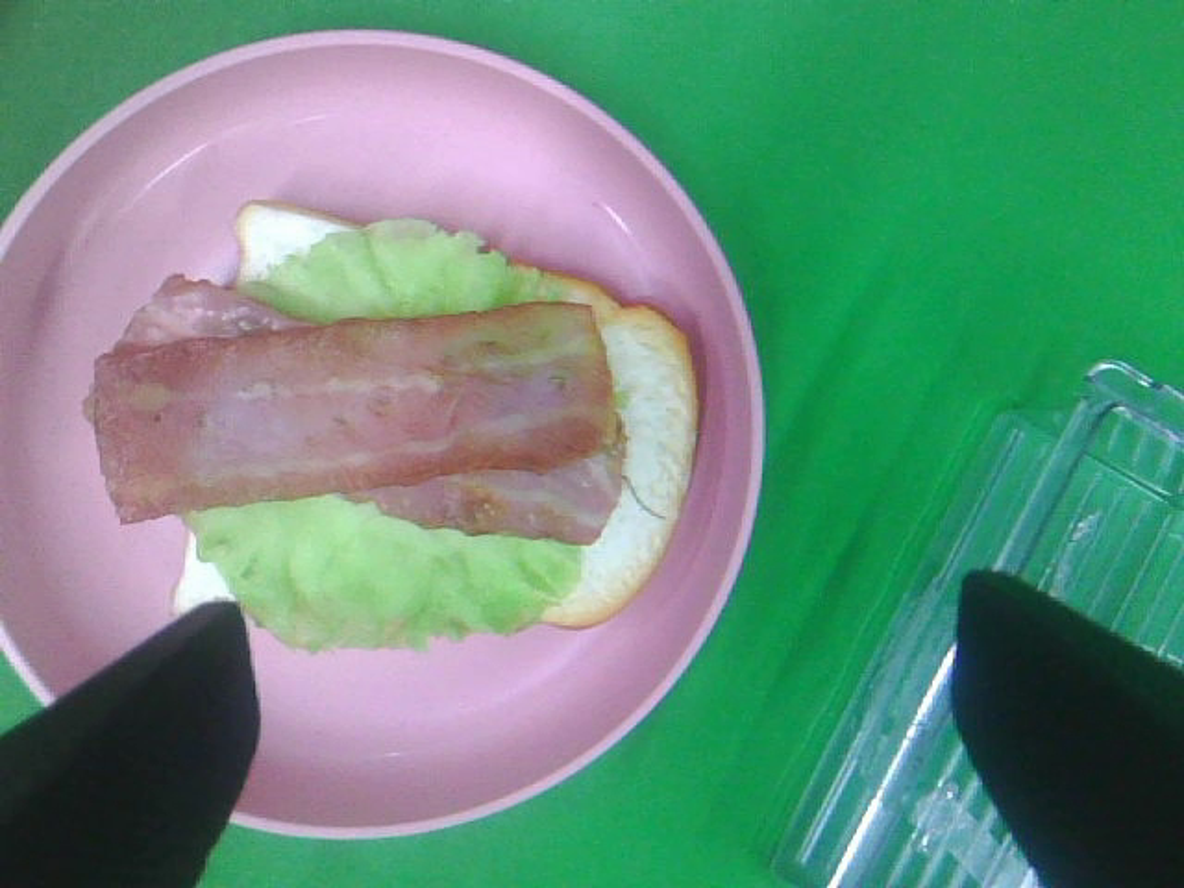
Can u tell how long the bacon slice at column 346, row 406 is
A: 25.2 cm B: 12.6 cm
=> B
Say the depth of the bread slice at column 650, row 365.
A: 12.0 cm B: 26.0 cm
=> B
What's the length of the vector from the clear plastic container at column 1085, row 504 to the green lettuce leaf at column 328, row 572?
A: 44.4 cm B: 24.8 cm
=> B
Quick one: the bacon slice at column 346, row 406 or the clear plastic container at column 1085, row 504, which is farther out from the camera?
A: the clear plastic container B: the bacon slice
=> A
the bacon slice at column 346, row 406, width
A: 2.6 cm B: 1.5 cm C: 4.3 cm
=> C
